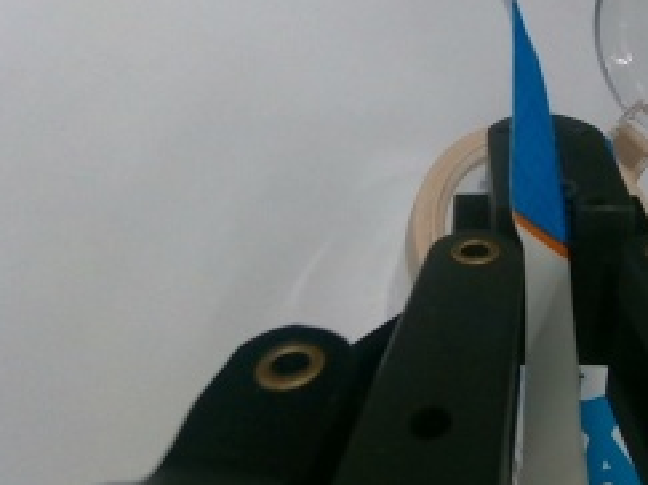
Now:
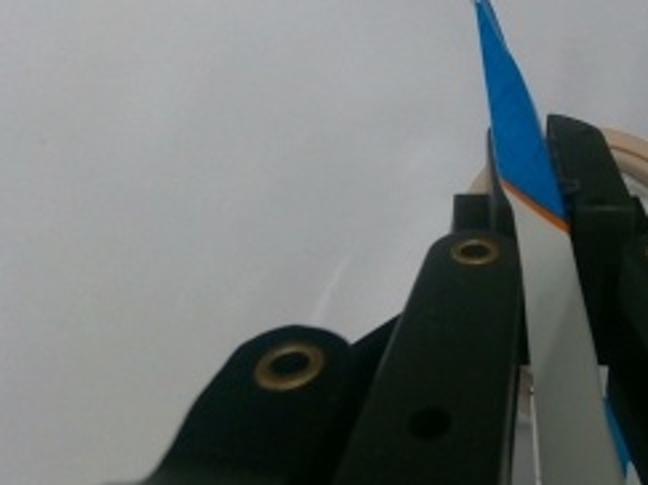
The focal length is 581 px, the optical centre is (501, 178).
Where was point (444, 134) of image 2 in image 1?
[421, 147]
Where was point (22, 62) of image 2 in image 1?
[52, 61]
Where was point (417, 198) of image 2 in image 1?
[393, 200]
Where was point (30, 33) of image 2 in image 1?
[61, 37]
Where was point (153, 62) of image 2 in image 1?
[167, 69]
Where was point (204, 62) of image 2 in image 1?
[212, 72]
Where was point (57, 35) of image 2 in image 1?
[84, 41]
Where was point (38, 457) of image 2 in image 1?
[29, 403]
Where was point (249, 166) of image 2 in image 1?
[244, 162]
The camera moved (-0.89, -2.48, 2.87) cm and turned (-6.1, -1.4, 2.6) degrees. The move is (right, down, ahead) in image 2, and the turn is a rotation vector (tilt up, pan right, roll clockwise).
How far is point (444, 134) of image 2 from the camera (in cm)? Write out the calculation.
Same point in image 1: (421, 147)
Lens distortion: small
With the camera's turn undone = (421, 147) rotated by (6.1, 1.4, -2.6) degrees = (432, 88)
Shift in y = 88 - 134 = -46 px
Pixels from centre = 88 - 178 = -90 px
Depth = (focal length · move down - pixels from centre · move ahead) / shift = (581 · (-2.48) - (-90) · 2.87) / (-46) = (-1440.88 - (-258.3)) / (-46) = -1182.58 / (-46) = 25.7 cm
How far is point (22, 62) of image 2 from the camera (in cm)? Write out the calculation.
Same point in image 1: (52, 61)
Lens distortion: small
With the camera's turn undone = (52, 61) rotated by (6.1, 1.4, -2.6) degrees = (57, 18)
Shift in y = 18 - 62 = -44 px
Pixels from centre = 18 - 178 = -160 px
Depth = (focal length · move down - pixels from centre · move ahead) / shift = (581 · (-2.48) - (-160) · 2.87) / (-44) = (-1440.88 - (-459.2)) / (-44) = -981.68 / (-44) = 22.3 cm
